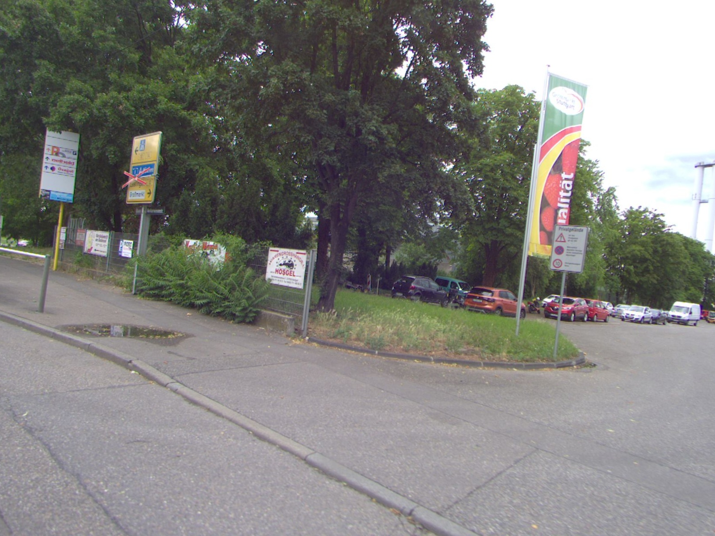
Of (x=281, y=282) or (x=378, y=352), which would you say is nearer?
(x=378, y=352)

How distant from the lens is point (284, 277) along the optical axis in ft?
28.9

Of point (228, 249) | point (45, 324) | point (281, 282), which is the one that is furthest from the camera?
point (228, 249)

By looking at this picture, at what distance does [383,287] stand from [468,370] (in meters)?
25.7

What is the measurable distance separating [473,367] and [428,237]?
2335cm

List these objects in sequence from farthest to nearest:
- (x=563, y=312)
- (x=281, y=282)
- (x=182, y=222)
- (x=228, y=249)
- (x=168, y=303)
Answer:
(x=563, y=312), (x=182, y=222), (x=168, y=303), (x=228, y=249), (x=281, y=282)

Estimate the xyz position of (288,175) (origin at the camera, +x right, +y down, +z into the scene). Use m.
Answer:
(-3.19, -4.13, 20.73)

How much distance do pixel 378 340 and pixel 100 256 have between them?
11.9 meters

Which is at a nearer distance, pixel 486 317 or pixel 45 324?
pixel 45 324

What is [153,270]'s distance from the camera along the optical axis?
442 inches

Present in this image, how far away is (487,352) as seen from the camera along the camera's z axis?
28.9 feet

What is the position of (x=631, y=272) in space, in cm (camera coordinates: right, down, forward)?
(4398, 72, 6923)

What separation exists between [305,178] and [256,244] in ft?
37.2

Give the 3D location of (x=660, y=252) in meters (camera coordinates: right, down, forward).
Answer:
(50.26, -2.56, 71.61)

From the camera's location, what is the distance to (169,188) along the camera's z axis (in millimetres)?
17069

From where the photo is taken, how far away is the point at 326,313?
1060cm

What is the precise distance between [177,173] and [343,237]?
772 centimetres

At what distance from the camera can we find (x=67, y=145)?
17.0 m

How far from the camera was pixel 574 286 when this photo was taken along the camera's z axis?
195 ft

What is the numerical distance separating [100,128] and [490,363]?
1426 centimetres

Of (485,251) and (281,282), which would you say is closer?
(281,282)

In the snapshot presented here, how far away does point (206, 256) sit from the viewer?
35.6ft

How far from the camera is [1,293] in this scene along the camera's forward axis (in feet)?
31.2
